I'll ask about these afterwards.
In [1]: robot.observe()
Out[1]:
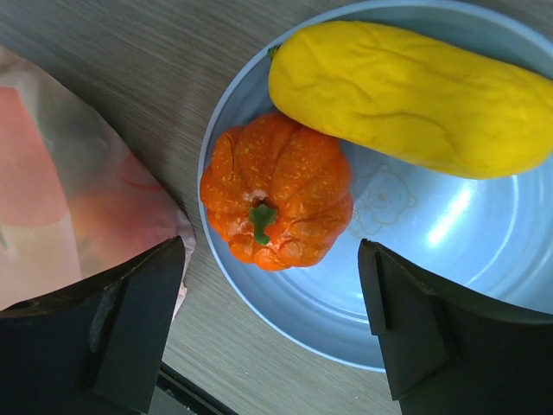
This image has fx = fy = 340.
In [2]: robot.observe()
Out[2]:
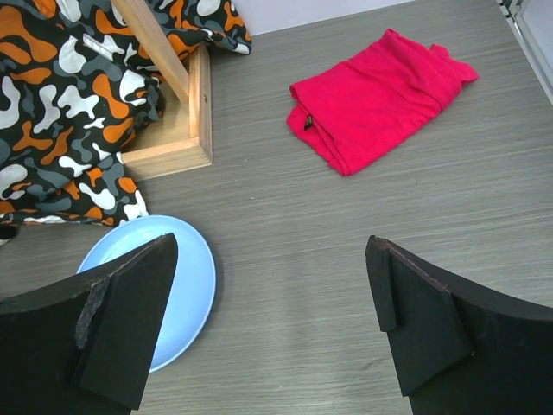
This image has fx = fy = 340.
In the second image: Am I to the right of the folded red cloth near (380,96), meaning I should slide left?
Nope.
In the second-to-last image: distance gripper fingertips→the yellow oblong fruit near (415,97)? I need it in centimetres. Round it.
8
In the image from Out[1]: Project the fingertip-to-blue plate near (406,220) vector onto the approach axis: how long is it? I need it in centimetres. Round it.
3
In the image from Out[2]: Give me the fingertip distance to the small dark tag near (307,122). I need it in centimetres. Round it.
36
